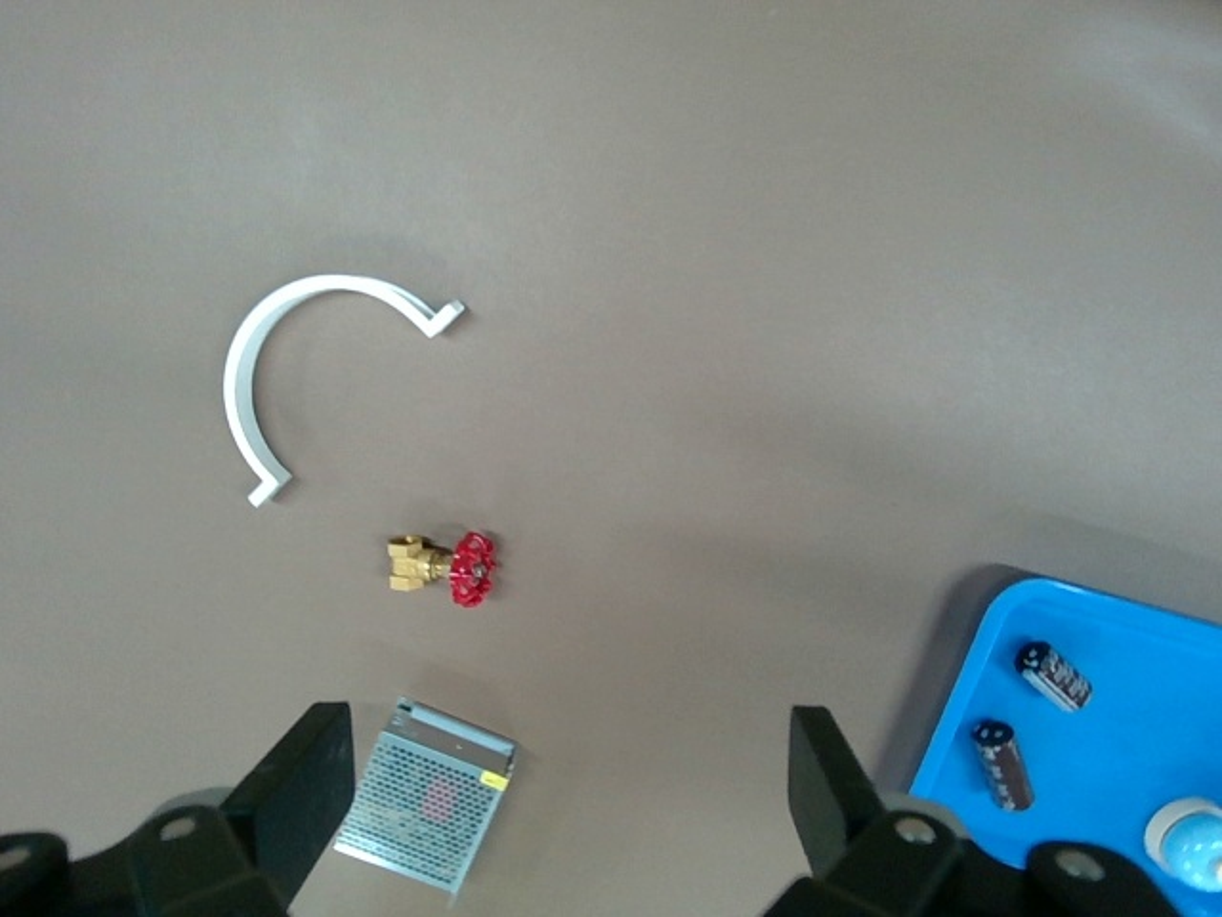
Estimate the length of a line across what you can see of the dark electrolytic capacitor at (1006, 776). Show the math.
Actual size ~ 6.9 cm
Edge pixels: (988, 721), (1018, 811)
Apparent size = sqrt((1018 - 988)**2 + (811 - 721)**2) = 95 px
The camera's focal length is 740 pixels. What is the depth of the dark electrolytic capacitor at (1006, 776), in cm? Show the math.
Depth = focal length * actual size / apparent size = 740 * 6.9 / 95 = 53.7 cm
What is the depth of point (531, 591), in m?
0.544
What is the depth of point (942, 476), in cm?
52.2
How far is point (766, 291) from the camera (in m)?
0.496
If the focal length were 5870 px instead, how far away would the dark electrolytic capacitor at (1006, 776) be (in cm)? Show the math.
Depth = focal length * actual size / apparent size = 5870 * 6.9 / 95 = 426.3 cm
